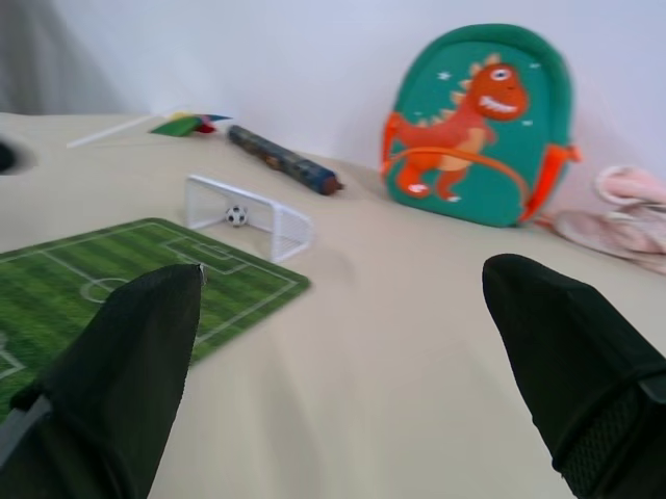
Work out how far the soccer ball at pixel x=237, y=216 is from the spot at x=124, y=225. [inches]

~4.4 inches

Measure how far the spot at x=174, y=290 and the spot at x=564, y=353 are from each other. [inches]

~2.9 inches

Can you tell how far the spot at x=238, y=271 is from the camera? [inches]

~13.6 inches

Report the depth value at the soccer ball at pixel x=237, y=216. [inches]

~17.6 inches

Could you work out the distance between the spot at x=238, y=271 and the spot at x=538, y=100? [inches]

~18.4 inches

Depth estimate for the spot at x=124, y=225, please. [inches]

~15.9 inches

